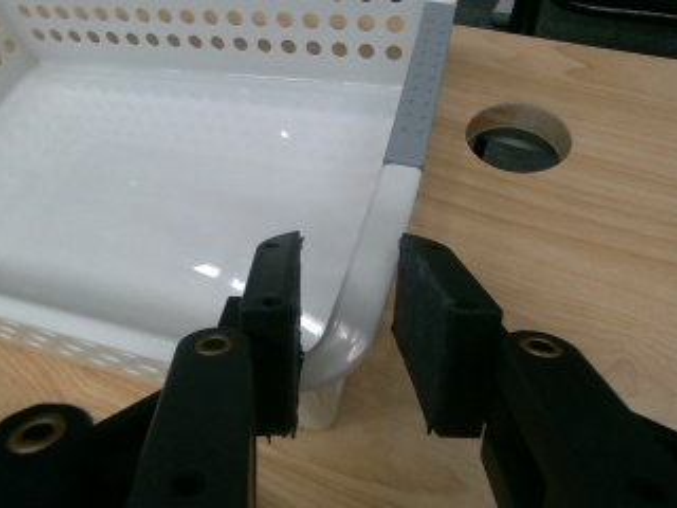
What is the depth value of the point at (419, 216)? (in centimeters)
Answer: Close to 21 cm.
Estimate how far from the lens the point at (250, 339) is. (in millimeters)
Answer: The camera is 75 mm from the point at (250, 339).
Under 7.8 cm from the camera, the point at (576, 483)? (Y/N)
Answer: Y
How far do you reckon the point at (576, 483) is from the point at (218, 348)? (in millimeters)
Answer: approx 49 mm
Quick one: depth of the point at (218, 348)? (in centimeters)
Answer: It's 7 cm away.
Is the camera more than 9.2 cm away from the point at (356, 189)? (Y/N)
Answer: Y
